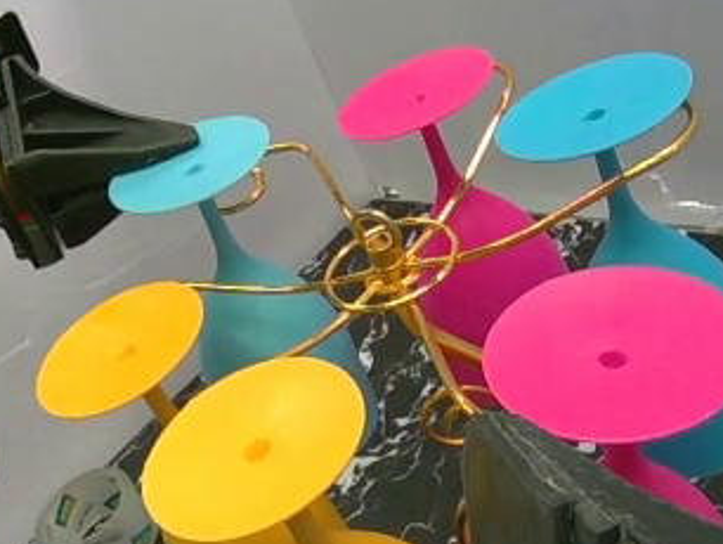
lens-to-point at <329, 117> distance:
1076 mm
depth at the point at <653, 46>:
801 mm
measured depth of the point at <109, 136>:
422 mm
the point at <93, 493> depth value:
801 mm
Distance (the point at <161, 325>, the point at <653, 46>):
581 mm
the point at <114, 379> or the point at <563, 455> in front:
The point at <563, 455>
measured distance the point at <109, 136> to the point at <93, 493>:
475 mm
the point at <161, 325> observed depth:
360 mm
